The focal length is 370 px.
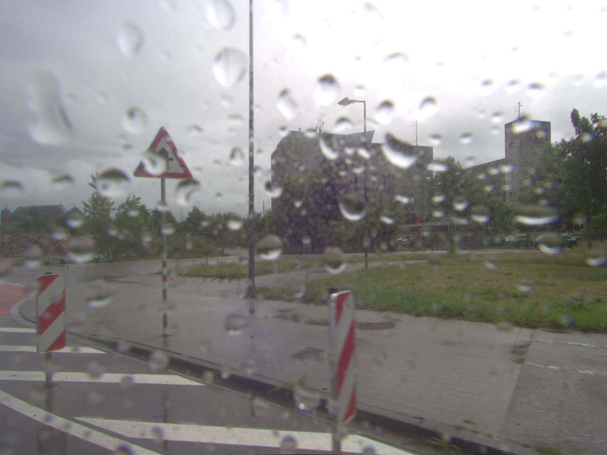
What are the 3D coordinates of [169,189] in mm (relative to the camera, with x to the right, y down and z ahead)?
(-2073, -563, 5715)

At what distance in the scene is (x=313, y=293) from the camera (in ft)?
26.3

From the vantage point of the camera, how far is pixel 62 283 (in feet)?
12.6

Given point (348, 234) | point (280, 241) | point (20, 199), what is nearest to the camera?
point (20, 199)

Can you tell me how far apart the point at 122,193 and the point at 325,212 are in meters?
18.3

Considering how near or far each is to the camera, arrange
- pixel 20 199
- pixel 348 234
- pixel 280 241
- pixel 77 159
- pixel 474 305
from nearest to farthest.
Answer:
pixel 20 199, pixel 77 159, pixel 474 305, pixel 280 241, pixel 348 234

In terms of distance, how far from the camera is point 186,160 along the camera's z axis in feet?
18.7

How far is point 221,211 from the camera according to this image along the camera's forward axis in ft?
18.8

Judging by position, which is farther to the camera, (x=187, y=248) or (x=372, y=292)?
(x=187, y=248)

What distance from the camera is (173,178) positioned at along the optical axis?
547 centimetres

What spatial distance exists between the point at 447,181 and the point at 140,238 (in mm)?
24034

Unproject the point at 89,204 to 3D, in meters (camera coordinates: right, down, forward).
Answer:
(-15.68, -1.64, 27.09)

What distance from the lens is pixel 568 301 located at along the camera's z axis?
7821 mm

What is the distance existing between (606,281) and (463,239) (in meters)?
37.3

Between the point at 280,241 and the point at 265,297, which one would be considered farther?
the point at 280,241

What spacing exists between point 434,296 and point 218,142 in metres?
5.64

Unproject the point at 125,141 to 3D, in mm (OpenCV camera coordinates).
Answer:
(-2577, -1193, 5381)

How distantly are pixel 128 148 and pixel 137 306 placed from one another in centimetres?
396

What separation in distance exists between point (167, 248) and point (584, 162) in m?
27.5

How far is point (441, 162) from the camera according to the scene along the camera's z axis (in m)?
29.2

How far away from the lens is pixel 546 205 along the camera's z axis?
31272 mm

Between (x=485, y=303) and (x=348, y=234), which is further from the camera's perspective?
(x=348, y=234)

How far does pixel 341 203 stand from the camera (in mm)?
23202
